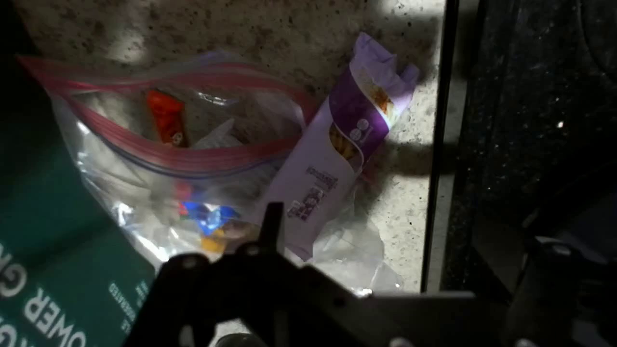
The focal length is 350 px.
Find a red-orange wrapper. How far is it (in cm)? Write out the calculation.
Location: (166, 116)
Edge pixels: (164, 92), (168, 143)
Span in pixels = sqrt((168 - 164)^2 + (143 - 92)^2) = 51 px
Physical span ≈ 4.0 cm
Depth = focal length * physical span / span in pixels = 350 * 4.0 / 51 = 27.5 cm
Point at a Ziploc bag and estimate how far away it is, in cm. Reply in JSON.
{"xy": [178, 161], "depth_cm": 28.7}
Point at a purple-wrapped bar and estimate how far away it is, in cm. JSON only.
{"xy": [322, 168], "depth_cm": 23.8}
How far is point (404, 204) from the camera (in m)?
0.324
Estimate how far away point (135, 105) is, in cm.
27.2
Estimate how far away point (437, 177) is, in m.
0.287
